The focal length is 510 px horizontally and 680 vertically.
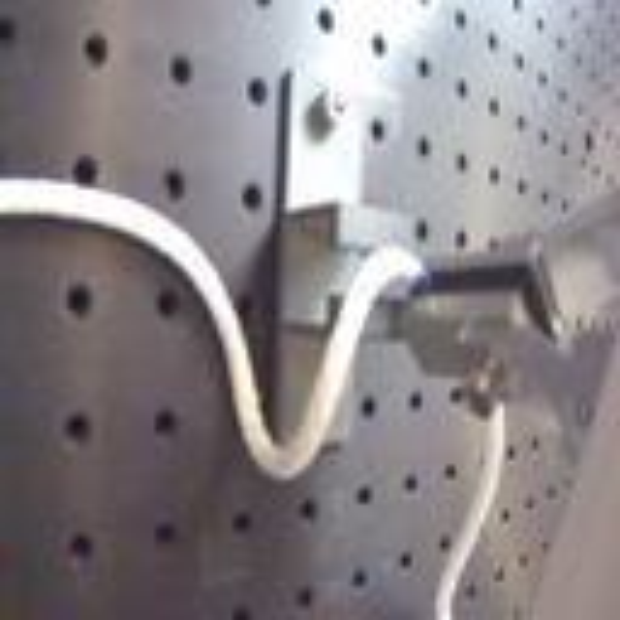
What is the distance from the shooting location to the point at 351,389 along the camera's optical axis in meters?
0.167

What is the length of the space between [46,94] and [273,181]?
6.9cm

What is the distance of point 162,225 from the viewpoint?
0.125m

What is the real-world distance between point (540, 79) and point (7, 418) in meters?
0.275

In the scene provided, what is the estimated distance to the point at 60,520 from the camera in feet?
0.380

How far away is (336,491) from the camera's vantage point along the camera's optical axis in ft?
0.556

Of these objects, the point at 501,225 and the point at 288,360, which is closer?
the point at 288,360

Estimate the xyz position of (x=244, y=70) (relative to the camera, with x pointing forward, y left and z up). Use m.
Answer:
(0.144, 0.021, 0.054)

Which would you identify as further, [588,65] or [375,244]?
[588,65]

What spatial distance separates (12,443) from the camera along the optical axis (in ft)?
0.355

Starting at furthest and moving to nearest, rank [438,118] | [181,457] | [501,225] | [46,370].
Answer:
[501,225] > [438,118] > [181,457] > [46,370]

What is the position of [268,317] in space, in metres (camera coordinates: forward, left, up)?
(0.153, 0.014, -0.001)

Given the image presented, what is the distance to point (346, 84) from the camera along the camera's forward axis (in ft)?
0.541

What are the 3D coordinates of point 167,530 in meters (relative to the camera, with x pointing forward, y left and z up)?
(0.141, 0.043, -0.048)

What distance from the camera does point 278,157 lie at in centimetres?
15.2

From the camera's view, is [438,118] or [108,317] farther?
[438,118]

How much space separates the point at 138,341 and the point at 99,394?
15 millimetres

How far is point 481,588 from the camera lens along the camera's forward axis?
22.9cm

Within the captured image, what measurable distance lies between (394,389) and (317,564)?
55 mm

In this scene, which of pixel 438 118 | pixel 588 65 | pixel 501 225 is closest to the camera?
pixel 438 118

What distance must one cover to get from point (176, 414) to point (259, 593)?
5.3 centimetres

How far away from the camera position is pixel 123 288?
0.409 ft

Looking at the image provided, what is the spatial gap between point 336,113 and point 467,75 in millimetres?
86
